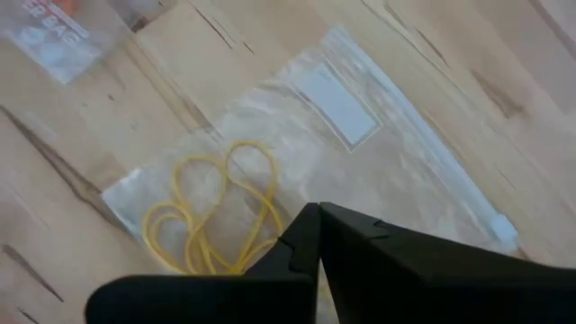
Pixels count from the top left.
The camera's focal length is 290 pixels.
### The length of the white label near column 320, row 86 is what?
47 millimetres.

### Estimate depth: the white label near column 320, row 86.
161 millimetres.

